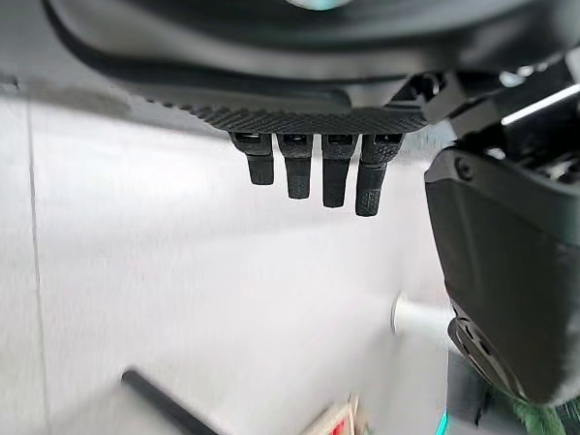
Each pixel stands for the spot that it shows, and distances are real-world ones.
Operator: Between point (162, 274) and point (496, 283), what's the distance?
Robot: roughly 69.0 centimeters
Operator: camera to point (162, 274) distance pls
Robot: roughly 66.6 centimeters
Operator: I want to know how far point (305, 109) is from the camera.
Robot: roughly 6.7 centimeters
Operator: Can you tell if point (122, 185) is closer to the camera than point (290, 117)?
Robot: no
Operator: What's nearer the camera in this picture, point (55, 126) or point (496, 283)?
Robot: point (496, 283)
Operator: How far are point (290, 117) and point (305, 109) from each other?
Robot: roughly 1.9 centimeters
Operator: Find the distance between point (15, 54) and the camera.
Robot: roughly 29.3 centimeters
